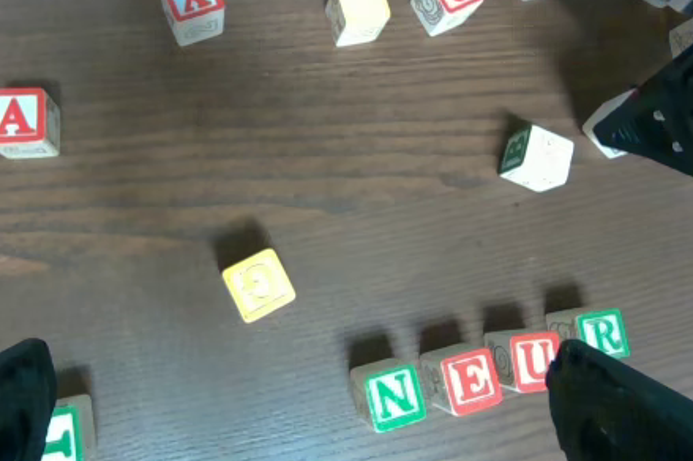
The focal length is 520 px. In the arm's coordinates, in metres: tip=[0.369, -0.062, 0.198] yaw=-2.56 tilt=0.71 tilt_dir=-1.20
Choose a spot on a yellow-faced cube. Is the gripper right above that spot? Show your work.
Yellow-faced cube: pixel (259, 288)
Where the gripper would land: (230, 331)
Offset right in the image ≈ 0.013 m
Offset up in the image ≈ 0.023 m
Image right, in the arm's axes = (cos(yaw), sin(yaw)) = (cos(-2.56), sin(-2.56)) = (-0.836, -0.549)
Image up, in the arm's axes = (-sin(yaw), cos(yaw)) = (0.549, -0.836)
Move = offset right × image right + offset up × image up = 0.013 × (-0.836, -0.549) + 0.023 × (0.549, -0.836) = (0.002, -0.026) m
New position = tip + move = (0.369, -0.062) + (0.002, -0.026) = (0.371, -0.088) m
Distance to move = √(0.002² + (-0.026)²) = 0.026 m
Lined up (within 0.02 m)? 0.026 ≥ 0.02, so no
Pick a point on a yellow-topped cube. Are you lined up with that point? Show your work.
Yellow-topped cube: pixel (359, 11)
Where the gripper would land: (230, 331)
Offset right in the image ≈ 0.067 m
Offset up in the image ≈ 0.187 m
Image right, in the arm's axes = (cos(yaw), sin(yaw)) = (cos(-2.56), sin(-2.56)) = (-0.836, -0.549)
Image up, in the arm's axes = (-sin(yaw), cos(yaw)) = (0.549, -0.836)
Move = offset right × image right + offset up × image up = 0.067 × (-0.836, -0.549) + 0.187 × (0.549, -0.836) = (0.047, -0.193) m
New position = tip + move = (0.369, -0.062) + (0.047, -0.193) = (0.416, -0.255) m
Distance to move = √(0.047² + (-0.193)²) = 0.199 m
Lined up (within 0.02 m)? 0.199 ≥ 0.02, so no
